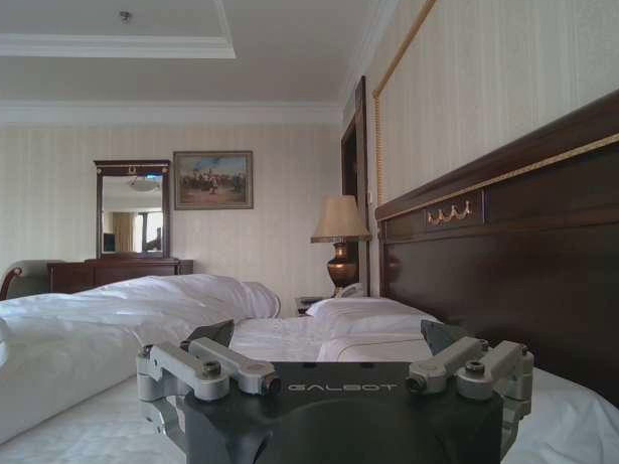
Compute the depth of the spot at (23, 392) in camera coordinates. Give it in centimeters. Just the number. 76
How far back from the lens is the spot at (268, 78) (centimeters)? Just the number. 353
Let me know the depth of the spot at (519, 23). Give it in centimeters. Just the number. 104
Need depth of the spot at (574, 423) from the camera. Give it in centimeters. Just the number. 58
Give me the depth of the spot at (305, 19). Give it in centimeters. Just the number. 268
